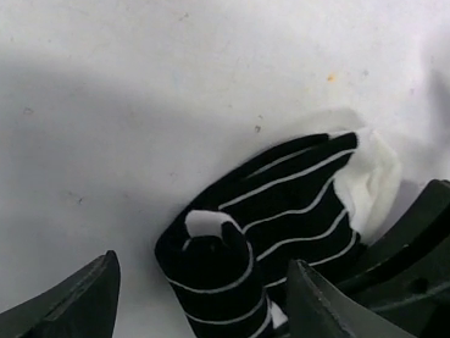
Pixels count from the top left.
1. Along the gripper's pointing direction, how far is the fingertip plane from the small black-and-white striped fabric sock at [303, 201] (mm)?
49 millimeters
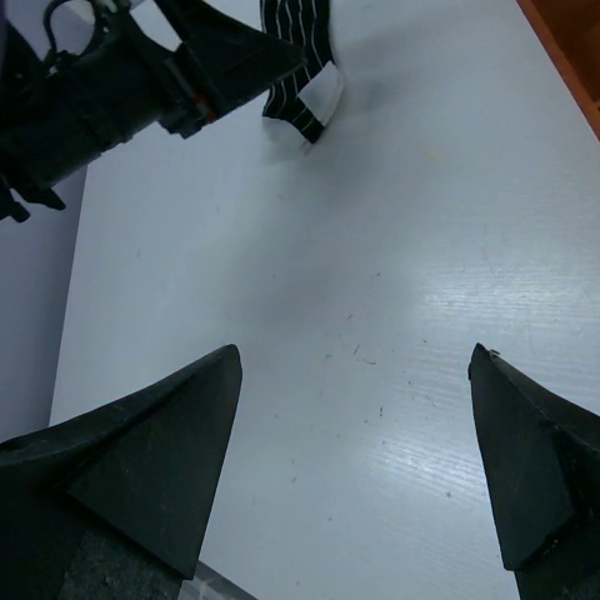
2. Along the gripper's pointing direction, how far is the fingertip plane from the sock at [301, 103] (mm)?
343 millimeters
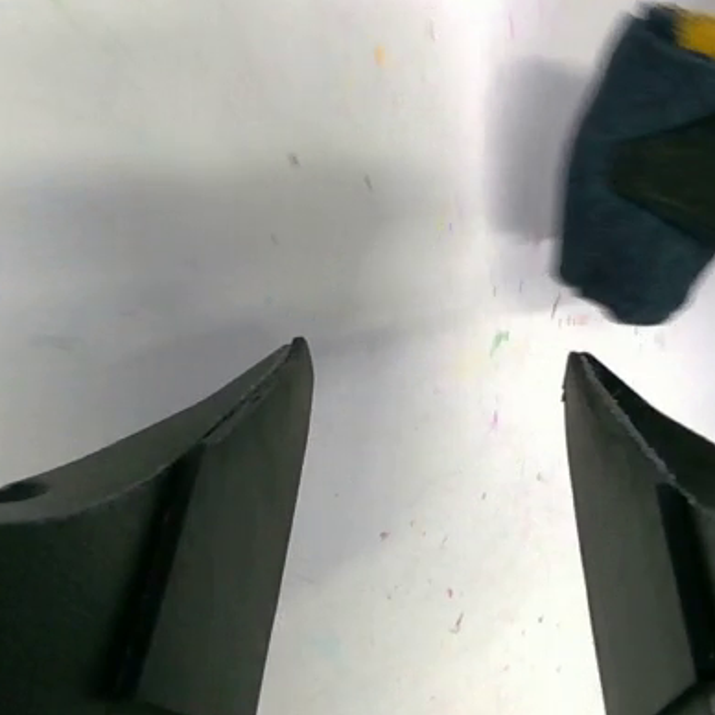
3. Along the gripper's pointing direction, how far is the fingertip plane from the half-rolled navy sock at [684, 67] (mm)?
83 millimeters
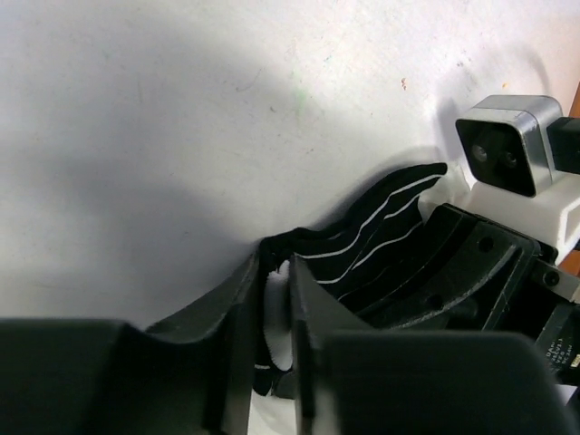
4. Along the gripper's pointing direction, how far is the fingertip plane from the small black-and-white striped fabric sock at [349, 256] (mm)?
15 millimeters
